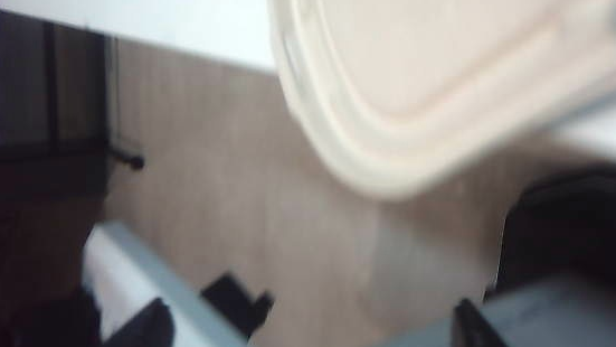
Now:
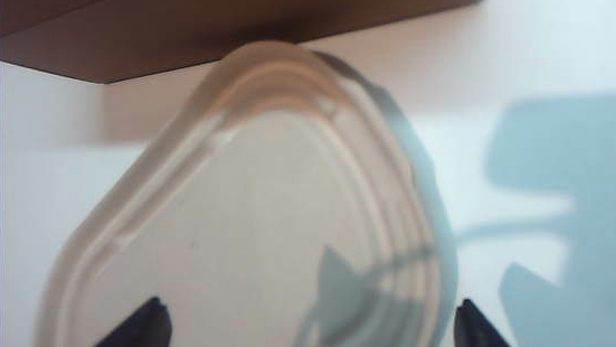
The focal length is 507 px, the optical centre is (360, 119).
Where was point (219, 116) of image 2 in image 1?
out of view
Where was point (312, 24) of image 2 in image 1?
out of view
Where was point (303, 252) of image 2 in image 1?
out of view
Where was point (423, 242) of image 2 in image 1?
out of view
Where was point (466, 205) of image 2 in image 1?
out of view
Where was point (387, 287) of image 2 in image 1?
out of view
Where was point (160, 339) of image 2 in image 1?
on the gripper
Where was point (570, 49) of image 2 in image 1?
out of view
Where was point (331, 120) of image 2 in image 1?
out of view
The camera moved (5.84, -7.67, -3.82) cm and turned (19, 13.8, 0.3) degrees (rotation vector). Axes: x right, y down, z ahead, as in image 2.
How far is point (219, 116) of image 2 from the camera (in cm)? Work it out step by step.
Same point in image 1: out of view, so can't triangulate
Depth by eye ≈ 19.6 cm
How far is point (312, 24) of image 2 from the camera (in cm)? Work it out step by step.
Same point in image 1: out of view, so can't triangulate
Depth by eye ≈ 17.4 cm
